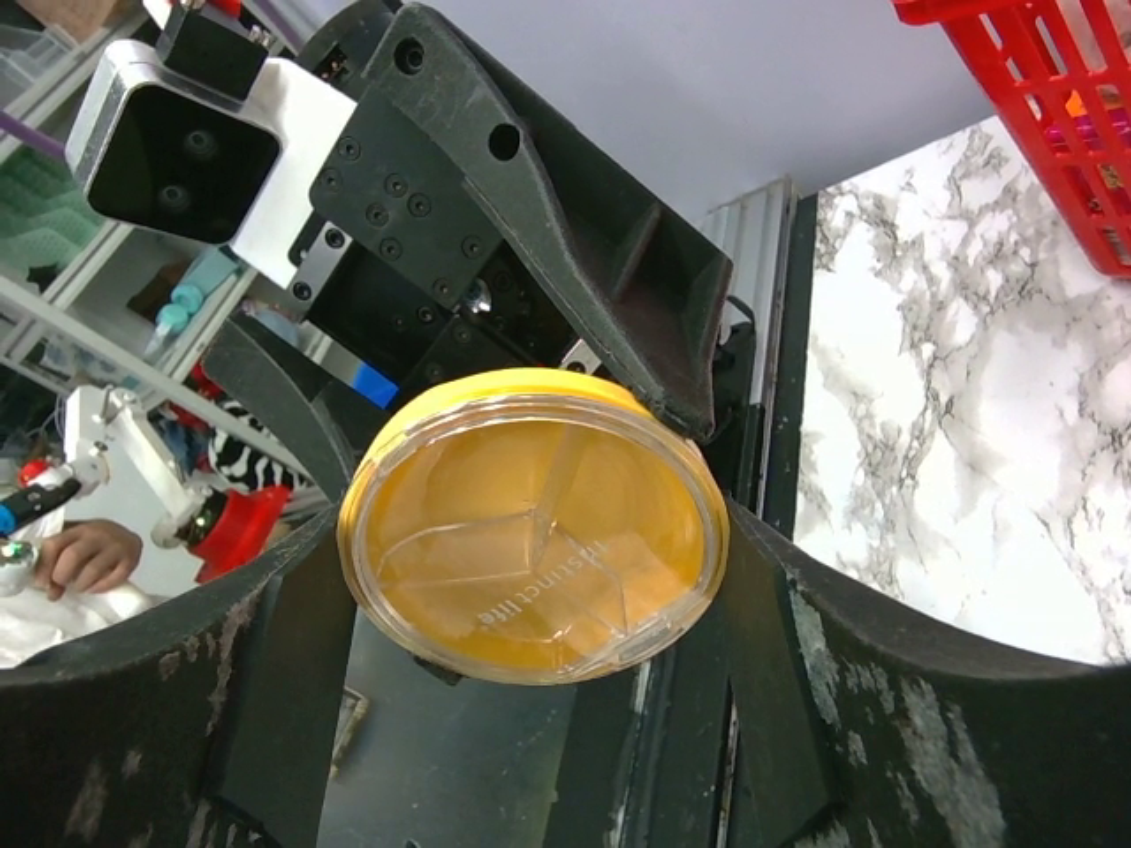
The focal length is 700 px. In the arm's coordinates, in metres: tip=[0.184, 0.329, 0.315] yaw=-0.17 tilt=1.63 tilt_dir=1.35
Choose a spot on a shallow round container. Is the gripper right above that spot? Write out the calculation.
Shallow round container: at (532, 530)
Where the gripper would land: (541, 519)
Offset right in the image ≈ 0.002 m
Offset up in the image ≈ -0.007 m
Image right, in the arm's axes = (cos(yaw), sin(yaw)) = (cos(-0.17), sin(-0.17)) = (0.986, -0.169)
Image up, in the arm's axes = (-sin(yaw), cos(yaw)) = (0.169, 0.986)
Move = offset right × image right + offset up × image up = 0.002 × (0.986, -0.169) + (-0.007) × (0.169, 0.986) = (0.001, -0.007) m
New position = tip + move = (0.184, 0.329) + (0.001, -0.007) = (0.185, 0.322) m
Distance to move = √(0.001² + (-0.007)²) = 0.007 m
Lined up (within 0.02 m)? 0.007 < 0.02, so yes
